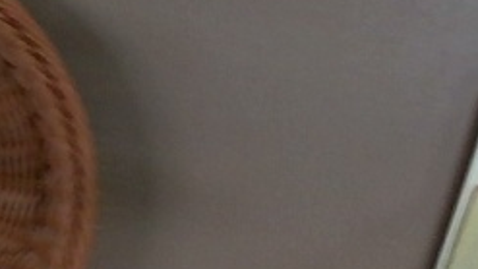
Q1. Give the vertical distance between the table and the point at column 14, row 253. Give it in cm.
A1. 1.9cm

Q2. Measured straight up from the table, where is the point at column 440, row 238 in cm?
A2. 0.0cm

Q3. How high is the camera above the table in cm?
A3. 48.8cm

